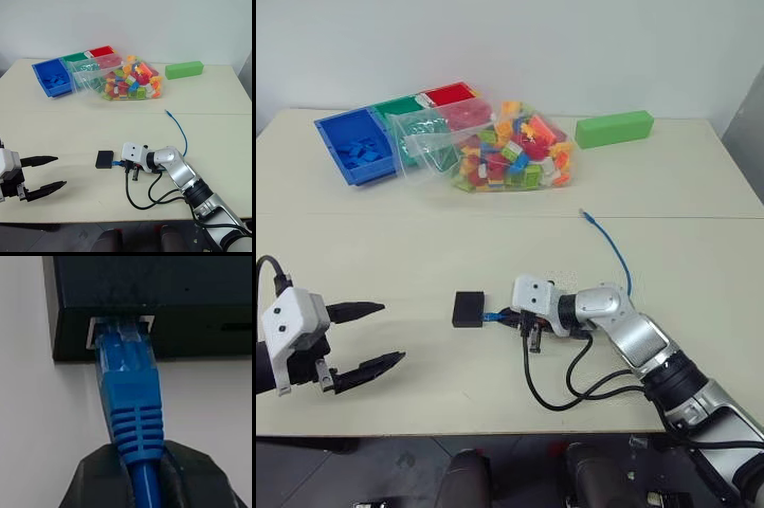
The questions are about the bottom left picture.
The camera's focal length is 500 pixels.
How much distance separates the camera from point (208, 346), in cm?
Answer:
12.6 cm
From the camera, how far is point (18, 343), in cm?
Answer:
12.4 cm
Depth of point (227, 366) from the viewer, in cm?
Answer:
12.9 cm
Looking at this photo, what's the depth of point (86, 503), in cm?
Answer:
7.0 cm
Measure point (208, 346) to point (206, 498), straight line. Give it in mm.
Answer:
60 mm
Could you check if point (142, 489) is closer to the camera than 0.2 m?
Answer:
yep
